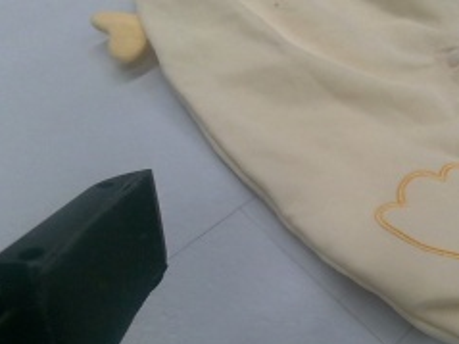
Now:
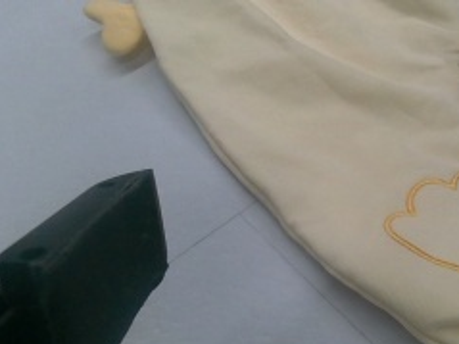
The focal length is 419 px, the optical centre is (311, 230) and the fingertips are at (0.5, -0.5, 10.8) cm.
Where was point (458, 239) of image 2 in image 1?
[445, 226]
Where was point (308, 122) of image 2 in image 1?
[303, 120]
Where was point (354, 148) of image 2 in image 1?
[347, 145]
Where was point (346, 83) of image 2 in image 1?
[340, 83]
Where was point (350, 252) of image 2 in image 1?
[343, 241]
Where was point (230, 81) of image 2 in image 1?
[229, 84]
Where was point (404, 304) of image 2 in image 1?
[393, 287]
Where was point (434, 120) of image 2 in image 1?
[424, 115]
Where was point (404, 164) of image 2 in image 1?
[395, 158]
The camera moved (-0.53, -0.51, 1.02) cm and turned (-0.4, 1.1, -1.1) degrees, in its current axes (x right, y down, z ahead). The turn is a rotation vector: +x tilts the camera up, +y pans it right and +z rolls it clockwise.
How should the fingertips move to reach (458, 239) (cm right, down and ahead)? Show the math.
Same point in image 1: (445, 226)
Lens distortion: small
Corrected for the turn = (445, 226) rotated by (0.4, -1.1, 1.1) degrees = (436, 226)
Shift in x = 436 − 458 = -22 px
Pixels from centre = 436 − 311 = 125 px
Depth = (focal length × move right − pixels from centre × move ahead) / shift = (419 × (-0.53) − 125 × 1.02) / (-22) = (-222.07 − 127.5) / (-22) = -349.57 / (-22) = 15.9 cm
Right of the camera = (x − centre x) × depth / focal length = (458 − 311) × 15.9 / 419 = 5.6 cm
Down from the camera = (y − centre y) × depth / focal length = (239 − 230) × 15.9 / 419 = 0.3 cm
From the fingertips = (right, down, depth) − fingertips = (5.6, 0.3, 15.9) − (0.5, -0.5, 10.8) = (5.1, 0.8, 5.1) cm
Would closing now pinch that exact spot? no
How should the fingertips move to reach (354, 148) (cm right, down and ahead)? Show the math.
Same point in image 1: (347, 145)
Lens distortion: small
Corrected for the turn = (347, 145) rotated by (0.4, -1.1, 1.1) degrees = (341, 143)
Shift in x = 341 − 354 = -13 px
Pixels from centre = 341 − 311 = 30 px
Depth = (focal length × move right − pixels from centre × move ahead) / shift = (419 × (-0.53) − 30 × 1.02) / (-13) = (-222.07 − 30.6) / (-13) = -252.67 / (-13) = 19.4 cm
Right of the camera = (x − centre x) × depth / focal length = (354 − 311) × 19.4 / 419 = 2.0 cm
Down from the camera = (y − centre y) × depth / focal length = (148 − 230) × 19.4 / 419 = -3.8 cm
From the fingertips = (right, down, depth) − fingertips = (2.0, -3.8, 19.4) − (0.5, -0.5, 10.8) = (1.5, -3.3, 8.6) cm
Would closing now pinch that exact spot? no
